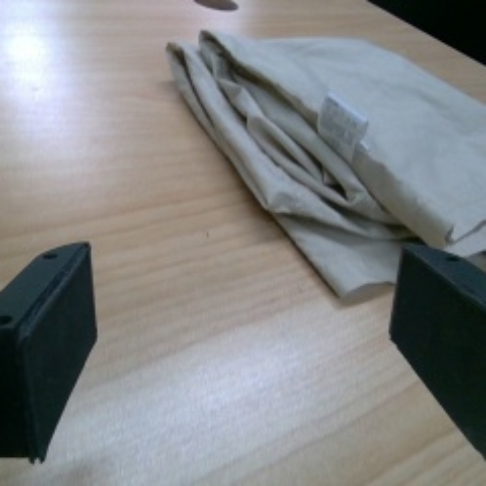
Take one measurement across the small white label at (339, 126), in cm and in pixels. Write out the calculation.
Real size ≈ 2.0 cm
Opposite edges: (328, 142), (353, 107)
Apparent size = √((353 - 328)² + (142 - 107)²) = 43 px
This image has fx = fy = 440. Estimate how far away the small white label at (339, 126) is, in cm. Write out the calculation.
Distance = focal length × real size / apparent size = 440 × 2.0 / 43 = 20.5 cm
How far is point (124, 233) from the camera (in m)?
0.195
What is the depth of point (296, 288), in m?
0.191
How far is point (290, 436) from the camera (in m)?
0.144
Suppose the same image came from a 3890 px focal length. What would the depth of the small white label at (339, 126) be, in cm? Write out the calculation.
Distance = focal length × real size / apparent size = 3890 × 2.0 / 43 = 180.9 cm
